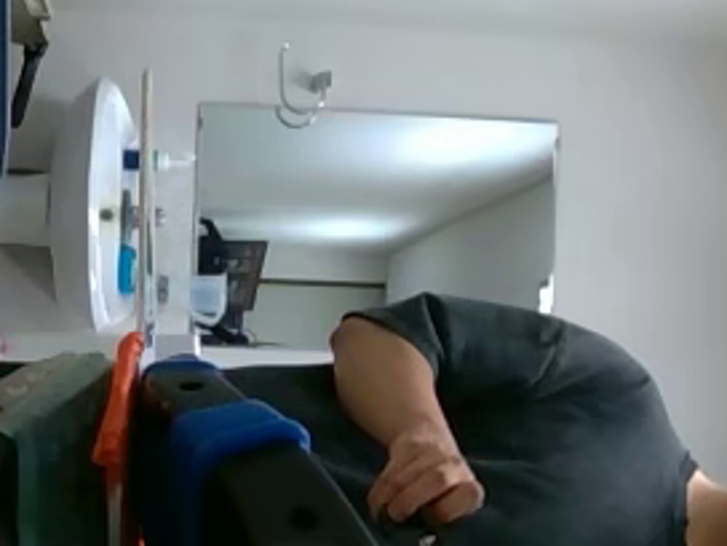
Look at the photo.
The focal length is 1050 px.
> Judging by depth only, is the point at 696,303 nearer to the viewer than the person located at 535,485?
Nope.
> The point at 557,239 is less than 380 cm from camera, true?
Yep.
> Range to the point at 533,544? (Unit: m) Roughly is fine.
1.10 m.
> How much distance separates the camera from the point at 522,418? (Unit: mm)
1146 mm.
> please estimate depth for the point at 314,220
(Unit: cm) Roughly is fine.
309 cm.
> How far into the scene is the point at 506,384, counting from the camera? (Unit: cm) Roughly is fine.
114 cm.
